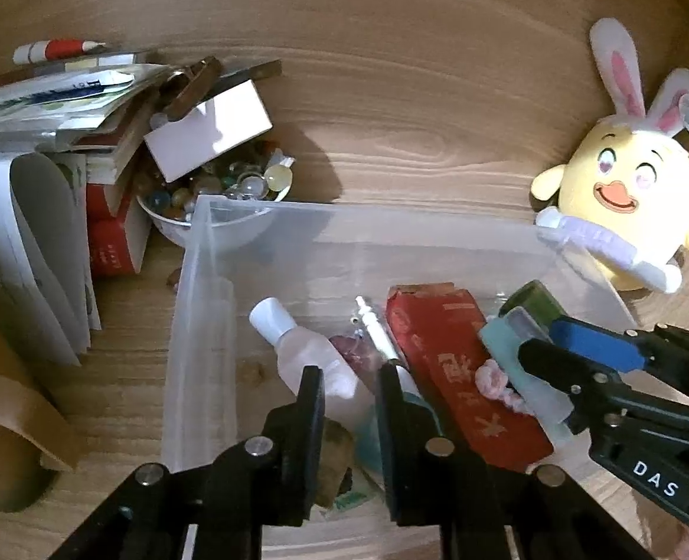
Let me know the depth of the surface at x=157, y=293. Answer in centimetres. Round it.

Estimated at 22 centimetres.

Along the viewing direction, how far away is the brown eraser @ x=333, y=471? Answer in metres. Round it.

The camera is 0.13 metres from the brown eraser @ x=333, y=471.

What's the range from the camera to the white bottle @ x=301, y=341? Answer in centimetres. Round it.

I'd estimate 19 centimetres.

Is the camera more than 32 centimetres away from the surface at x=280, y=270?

Nope.

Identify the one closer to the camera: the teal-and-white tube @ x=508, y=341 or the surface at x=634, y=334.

The nearer one is the surface at x=634, y=334.

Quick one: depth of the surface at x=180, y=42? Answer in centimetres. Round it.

20 centimetres.

